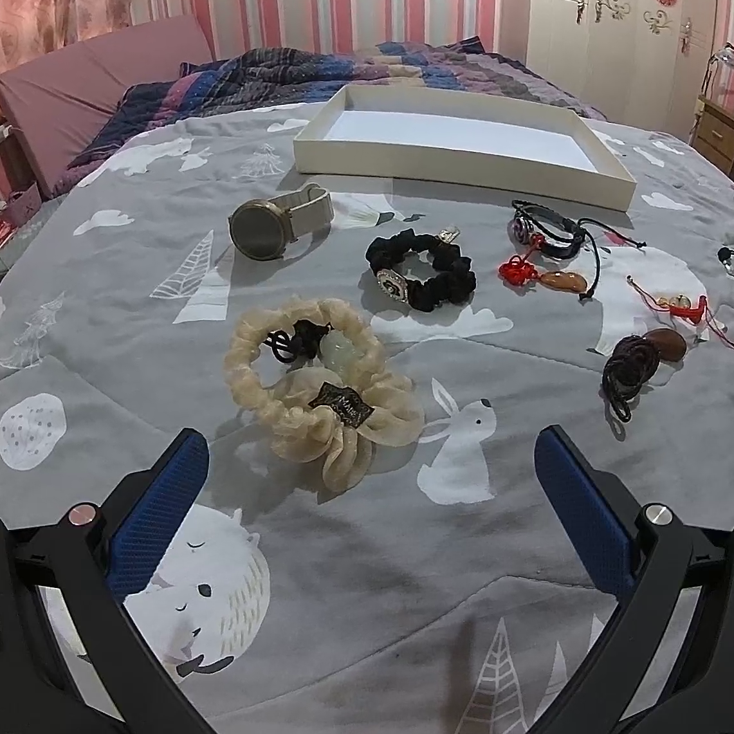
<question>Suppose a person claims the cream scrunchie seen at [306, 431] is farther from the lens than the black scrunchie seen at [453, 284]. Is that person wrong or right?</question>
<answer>wrong</answer>
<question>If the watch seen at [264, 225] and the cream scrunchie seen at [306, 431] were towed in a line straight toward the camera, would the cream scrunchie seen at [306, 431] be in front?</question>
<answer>yes</answer>
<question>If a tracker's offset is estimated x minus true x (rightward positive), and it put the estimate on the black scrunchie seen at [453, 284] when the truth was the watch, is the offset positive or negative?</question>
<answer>positive</answer>
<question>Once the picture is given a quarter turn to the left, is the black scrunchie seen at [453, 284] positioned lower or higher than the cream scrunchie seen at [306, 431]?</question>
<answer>higher</answer>
